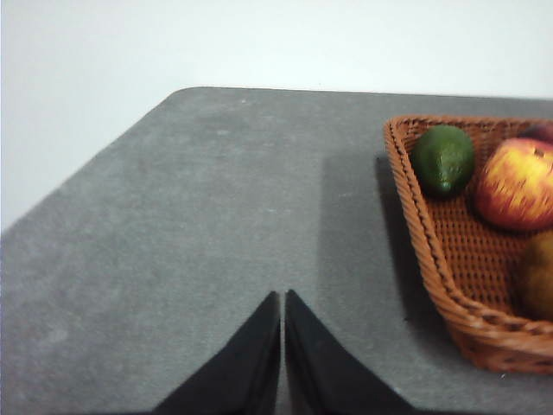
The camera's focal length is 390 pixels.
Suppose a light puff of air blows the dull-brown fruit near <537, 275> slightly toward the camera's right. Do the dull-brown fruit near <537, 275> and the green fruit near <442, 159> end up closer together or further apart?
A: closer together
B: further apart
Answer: B: further apart
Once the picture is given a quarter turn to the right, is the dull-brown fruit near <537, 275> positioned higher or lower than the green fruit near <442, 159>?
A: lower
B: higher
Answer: A: lower
